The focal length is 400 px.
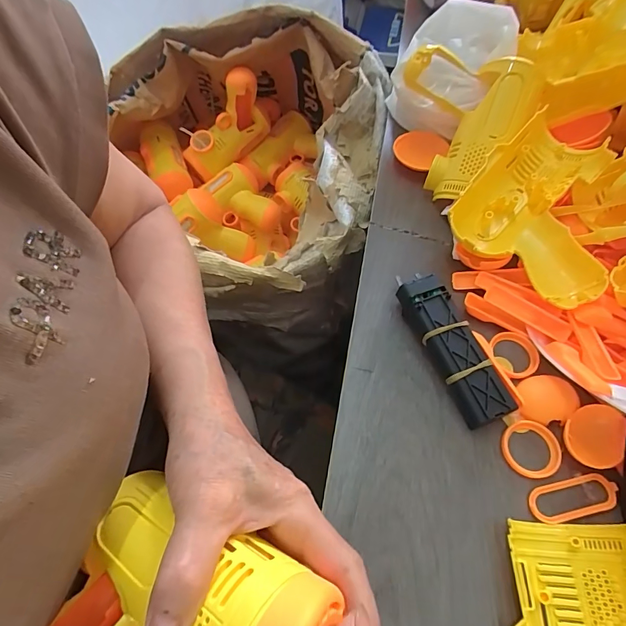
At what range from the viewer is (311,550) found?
18.0cm

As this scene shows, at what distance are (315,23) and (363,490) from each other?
51.7cm

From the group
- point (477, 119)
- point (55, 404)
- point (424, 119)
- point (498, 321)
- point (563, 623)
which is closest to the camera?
point (55, 404)

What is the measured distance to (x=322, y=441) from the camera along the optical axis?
0.352 m

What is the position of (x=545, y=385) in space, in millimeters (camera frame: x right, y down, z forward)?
(160, 50, 274)

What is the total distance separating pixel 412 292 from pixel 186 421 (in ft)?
0.578

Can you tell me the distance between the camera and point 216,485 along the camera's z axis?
0.179m

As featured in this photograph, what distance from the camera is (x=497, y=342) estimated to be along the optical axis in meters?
0.297

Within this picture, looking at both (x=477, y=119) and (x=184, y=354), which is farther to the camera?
(x=477, y=119)

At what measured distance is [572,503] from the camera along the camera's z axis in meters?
0.243

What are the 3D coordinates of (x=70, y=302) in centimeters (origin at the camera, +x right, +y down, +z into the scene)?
(-10.2, -0.5, 16.7)

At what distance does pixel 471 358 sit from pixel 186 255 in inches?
8.41

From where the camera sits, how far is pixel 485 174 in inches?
12.59

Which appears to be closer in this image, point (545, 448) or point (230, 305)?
point (545, 448)

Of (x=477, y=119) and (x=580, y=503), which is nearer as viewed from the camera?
(x=580, y=503)

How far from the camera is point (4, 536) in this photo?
0.439 feet

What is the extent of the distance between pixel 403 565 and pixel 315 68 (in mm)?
522

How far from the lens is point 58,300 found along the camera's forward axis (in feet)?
0.533

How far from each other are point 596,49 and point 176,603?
0.493 m

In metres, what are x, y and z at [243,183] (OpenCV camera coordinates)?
(-0.101, -0.187, 0.577)

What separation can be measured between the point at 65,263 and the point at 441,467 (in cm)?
23.7

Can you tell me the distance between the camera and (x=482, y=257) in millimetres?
311

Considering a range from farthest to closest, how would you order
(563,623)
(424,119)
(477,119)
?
(424,119) → (477,119) → (563,623)
